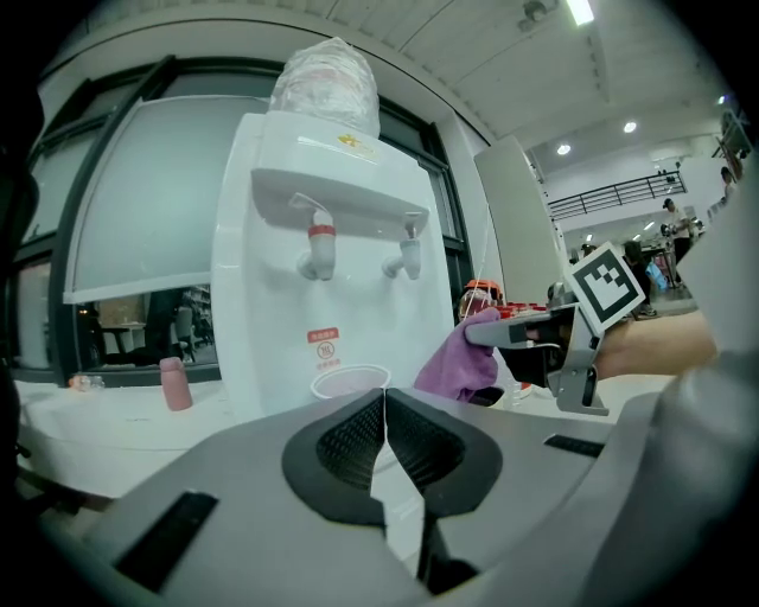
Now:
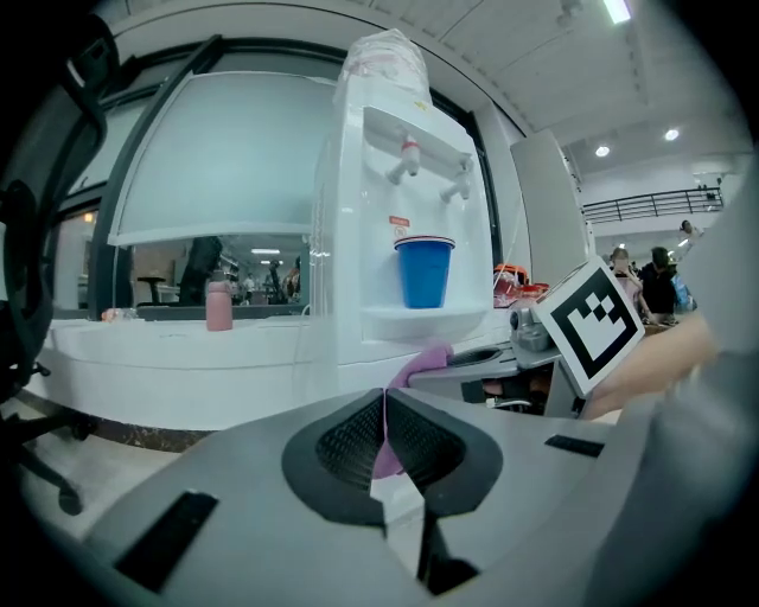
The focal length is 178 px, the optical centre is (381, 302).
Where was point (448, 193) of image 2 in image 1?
[393, 266]
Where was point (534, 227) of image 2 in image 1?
[503, 239]
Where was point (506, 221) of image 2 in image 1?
[475, 235]
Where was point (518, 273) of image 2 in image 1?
[491, 288]
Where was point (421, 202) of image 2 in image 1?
[355, 291]
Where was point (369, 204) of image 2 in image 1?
[277, 325]
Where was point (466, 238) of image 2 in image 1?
[421, 316]
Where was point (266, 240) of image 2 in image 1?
hidden
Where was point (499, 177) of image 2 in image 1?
[465, 190]
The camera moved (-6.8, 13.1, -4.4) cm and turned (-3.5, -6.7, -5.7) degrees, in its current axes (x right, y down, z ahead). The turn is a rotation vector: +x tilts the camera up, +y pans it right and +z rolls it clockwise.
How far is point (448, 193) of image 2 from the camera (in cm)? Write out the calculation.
Same point in image 1: (393, 266)
Lens distortion: too large to triangulate
Estimated depth ≈ 27.3 cm
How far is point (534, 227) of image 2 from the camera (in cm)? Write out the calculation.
Same point in image 1: (503, 239)
Lens distortion: too large to triangulate
Estimated depth ≈ 104.8 cm
